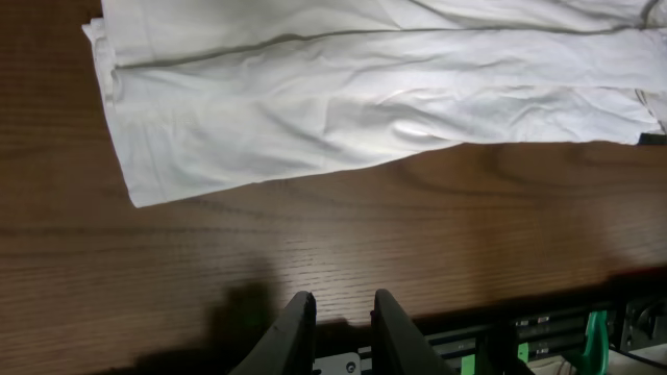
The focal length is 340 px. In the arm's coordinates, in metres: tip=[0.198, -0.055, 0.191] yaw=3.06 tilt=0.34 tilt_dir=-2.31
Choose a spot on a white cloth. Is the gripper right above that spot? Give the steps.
White cloth: at (344, 100)
Spot straight below the gripper: (285, 182)
Error right in the image ≈ 0.049 m
Error up in the image ≈ 0.069 m
Image right, in the arm's axes = (cos(yaw), sin(yaw)) = (cos(3.06), sin(3.06)) = (-0.997, 0.082)
Image up, in the arm's axes = (-sin(yaw), cos(yaw)) = (-0.082, -0.997)
Move = error right × image right + error up × image up = 0.049 × (-0.997, 0.082) + 0.069 × (-0.082, -0.997) = (-0.055, -0.065) m
New position = tip + move = (0.198, -0.055) + (-0.055, -0.065) = (0.143, -0.120) m
Length of the move = √((-0.055)² + (-0.065)²) = 0.085 m
Lined up (within 0.02 m)? 0.085 ≥ 0.02, so no
